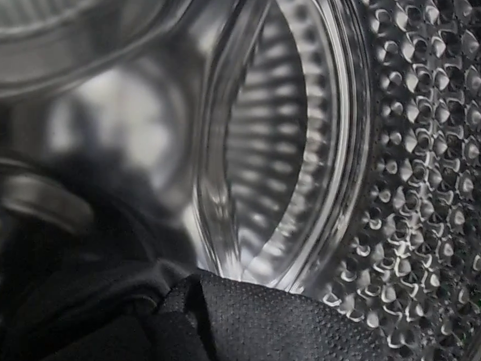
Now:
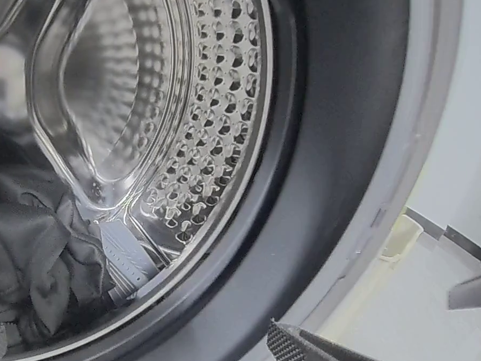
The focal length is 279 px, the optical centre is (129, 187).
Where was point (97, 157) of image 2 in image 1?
[249, 253]
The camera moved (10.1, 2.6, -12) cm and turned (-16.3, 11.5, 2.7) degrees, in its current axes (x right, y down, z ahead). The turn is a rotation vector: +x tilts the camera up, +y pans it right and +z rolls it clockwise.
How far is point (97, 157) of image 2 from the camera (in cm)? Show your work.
In image 1: (249, 253)
Lens distortion: too large to triangulate
Depth ~ 37.4 cm
